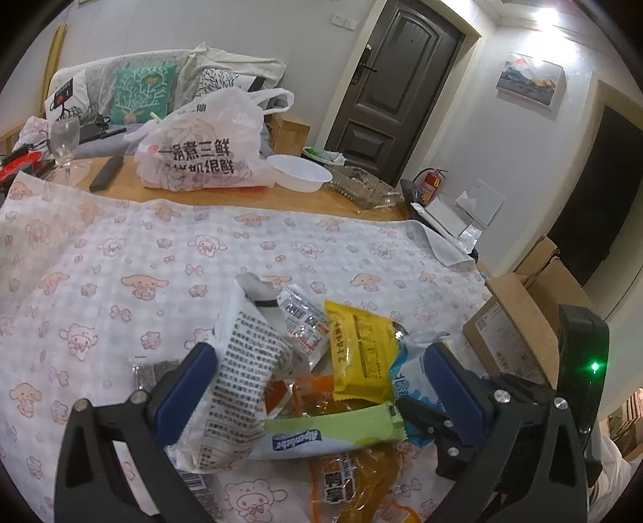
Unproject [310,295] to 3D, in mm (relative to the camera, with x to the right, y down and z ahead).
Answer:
(-12, 26, 269)

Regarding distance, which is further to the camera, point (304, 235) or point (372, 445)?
point (304, 235)

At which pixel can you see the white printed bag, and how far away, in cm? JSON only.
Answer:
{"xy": [237, 381], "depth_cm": 11.0}

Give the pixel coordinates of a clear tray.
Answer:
(361, 185)

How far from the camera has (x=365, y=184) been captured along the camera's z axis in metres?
0.612

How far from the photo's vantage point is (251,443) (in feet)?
0.348

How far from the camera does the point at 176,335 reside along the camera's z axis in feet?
0.584

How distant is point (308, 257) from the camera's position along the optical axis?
0.321 meters

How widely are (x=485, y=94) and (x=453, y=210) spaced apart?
1966 mm

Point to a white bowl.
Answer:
[299,172]

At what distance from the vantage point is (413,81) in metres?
1.555

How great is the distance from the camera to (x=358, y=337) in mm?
207

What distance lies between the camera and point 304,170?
0.507 m

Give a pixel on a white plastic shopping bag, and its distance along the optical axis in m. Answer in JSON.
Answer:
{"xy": [205, 153], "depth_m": 0.291}

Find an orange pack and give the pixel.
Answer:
(354, 483)

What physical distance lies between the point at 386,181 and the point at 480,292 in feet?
6.975

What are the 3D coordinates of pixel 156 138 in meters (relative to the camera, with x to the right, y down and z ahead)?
(-0.238, -0.192, 0.257)

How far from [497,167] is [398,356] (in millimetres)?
1955

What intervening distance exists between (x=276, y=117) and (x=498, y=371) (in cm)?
125.8

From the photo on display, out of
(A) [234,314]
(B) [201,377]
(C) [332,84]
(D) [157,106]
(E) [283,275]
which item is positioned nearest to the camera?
(B) [201,377]

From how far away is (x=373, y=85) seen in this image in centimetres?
154.8

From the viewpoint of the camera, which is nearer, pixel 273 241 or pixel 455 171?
pixel 273 241

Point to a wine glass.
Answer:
(64, 141)
